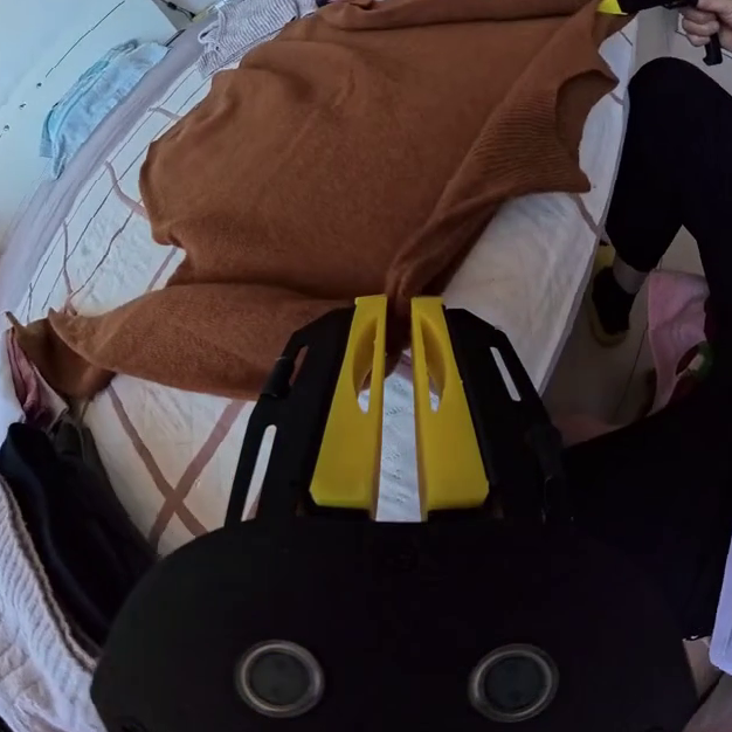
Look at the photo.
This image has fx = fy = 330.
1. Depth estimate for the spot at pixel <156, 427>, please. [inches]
~10.6 in
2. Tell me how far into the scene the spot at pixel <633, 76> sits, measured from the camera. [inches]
~9.1 in
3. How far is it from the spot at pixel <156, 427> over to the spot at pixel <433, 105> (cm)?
~39.6 cm
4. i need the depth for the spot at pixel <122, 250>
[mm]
~389 mm
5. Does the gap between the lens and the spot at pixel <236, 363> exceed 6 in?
yep
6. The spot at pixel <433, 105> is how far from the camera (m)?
~0.235 m
